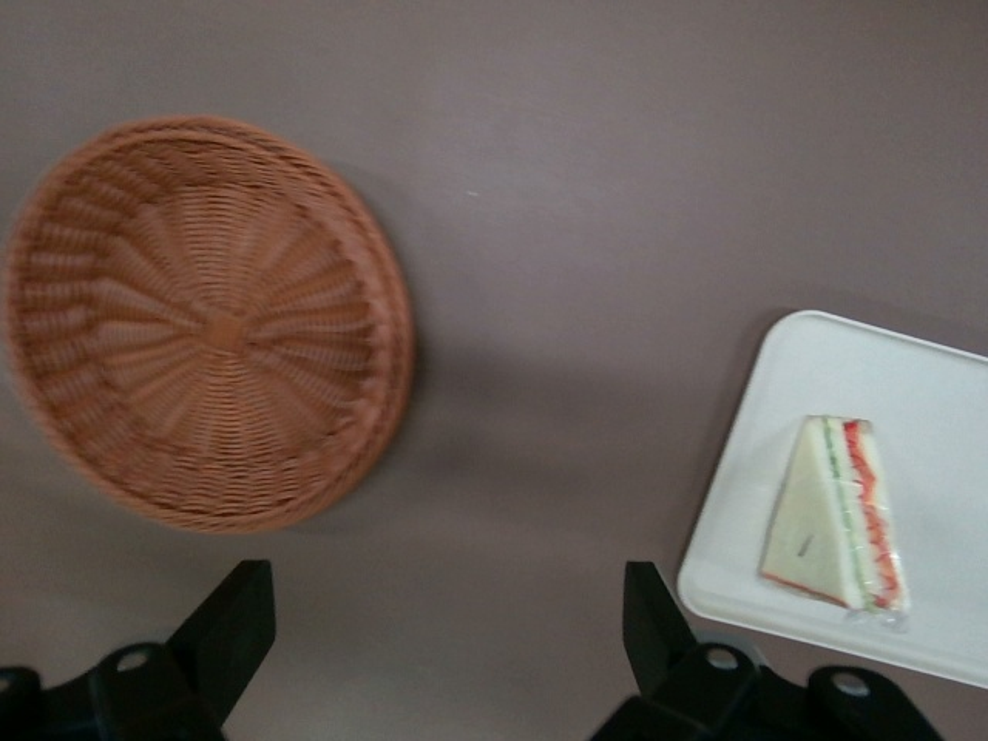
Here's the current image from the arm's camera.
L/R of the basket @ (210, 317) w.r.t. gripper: Left.
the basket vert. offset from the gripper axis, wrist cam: 0.049 metres up.
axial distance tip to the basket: 0.308 metres.
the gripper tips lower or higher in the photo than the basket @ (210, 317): Lower.
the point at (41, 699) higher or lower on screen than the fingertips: Lower.
